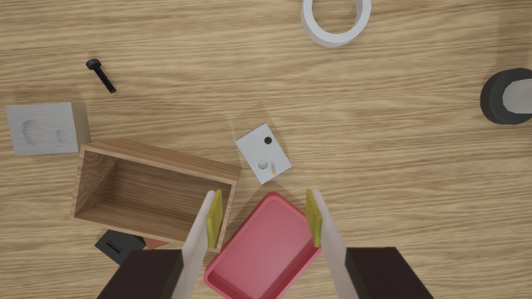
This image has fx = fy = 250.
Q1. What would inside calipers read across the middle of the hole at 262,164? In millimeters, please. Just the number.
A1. 15

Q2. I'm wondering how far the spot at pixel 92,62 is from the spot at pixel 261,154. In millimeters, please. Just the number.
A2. 286

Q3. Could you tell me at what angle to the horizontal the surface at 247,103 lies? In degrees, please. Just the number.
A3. 0

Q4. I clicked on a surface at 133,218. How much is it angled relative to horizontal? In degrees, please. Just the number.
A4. 90

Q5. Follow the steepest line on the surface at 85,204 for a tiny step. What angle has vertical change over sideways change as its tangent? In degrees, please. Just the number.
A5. 90

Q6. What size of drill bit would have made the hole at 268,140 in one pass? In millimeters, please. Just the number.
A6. 12

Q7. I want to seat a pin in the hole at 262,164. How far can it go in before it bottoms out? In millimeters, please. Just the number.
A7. 7

